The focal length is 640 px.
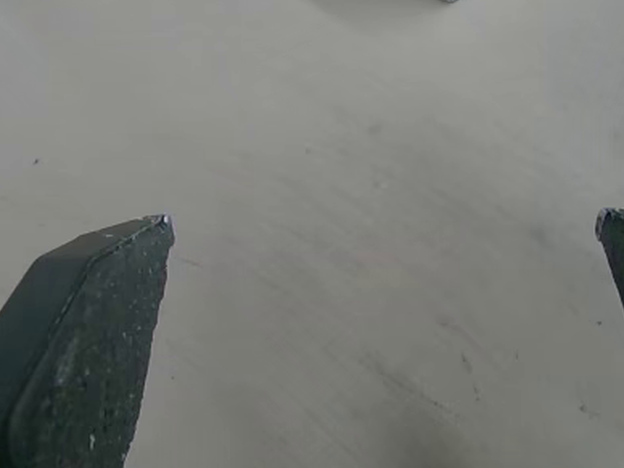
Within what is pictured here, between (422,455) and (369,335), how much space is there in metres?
0.029

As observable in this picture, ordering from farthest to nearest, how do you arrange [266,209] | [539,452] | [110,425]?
[266,209] → [539,452] → [110,425]

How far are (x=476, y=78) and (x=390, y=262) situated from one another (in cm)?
7.6

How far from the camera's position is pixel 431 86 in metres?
0.200

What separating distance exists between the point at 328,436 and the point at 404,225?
5.8 cm

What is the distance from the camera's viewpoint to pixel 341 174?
0.180 m

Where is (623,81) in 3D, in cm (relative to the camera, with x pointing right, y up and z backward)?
(10.2, 5.0, -20.1)

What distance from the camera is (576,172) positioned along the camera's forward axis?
0.180m

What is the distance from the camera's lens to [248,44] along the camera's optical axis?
0.693 feet

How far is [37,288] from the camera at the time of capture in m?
0.071

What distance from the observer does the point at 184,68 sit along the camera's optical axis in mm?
204

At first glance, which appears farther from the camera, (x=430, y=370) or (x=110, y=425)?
(x=430, y=370)

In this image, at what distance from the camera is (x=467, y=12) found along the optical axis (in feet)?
0.724

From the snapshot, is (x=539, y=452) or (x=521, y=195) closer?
(x=539, y=452)

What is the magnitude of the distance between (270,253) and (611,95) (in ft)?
0.398

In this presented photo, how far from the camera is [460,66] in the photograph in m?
0.205

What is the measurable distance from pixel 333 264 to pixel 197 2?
11.7 centimetres

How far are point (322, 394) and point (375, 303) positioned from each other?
0.086ft

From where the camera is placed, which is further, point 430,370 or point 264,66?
point 264,66

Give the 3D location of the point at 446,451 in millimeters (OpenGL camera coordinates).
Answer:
(29, -46, -138)

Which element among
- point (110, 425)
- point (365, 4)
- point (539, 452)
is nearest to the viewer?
point (110, 425)

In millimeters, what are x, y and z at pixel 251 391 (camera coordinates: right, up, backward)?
(-13, -34, -145)

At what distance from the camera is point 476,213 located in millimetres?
172
